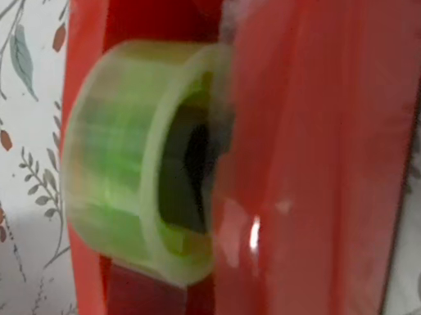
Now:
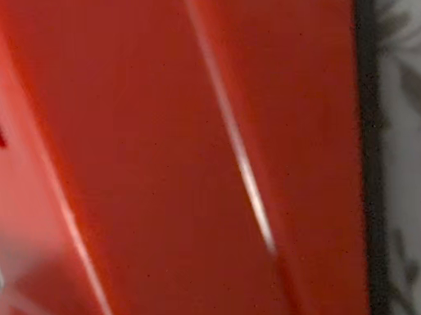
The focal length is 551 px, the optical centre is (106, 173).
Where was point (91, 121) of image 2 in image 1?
out of view
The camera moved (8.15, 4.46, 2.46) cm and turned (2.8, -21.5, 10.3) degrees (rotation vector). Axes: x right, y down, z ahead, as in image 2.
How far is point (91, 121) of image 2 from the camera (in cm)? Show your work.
Match in image 1: out of view, so can't triangulate
Depth ~ 6.1 cm
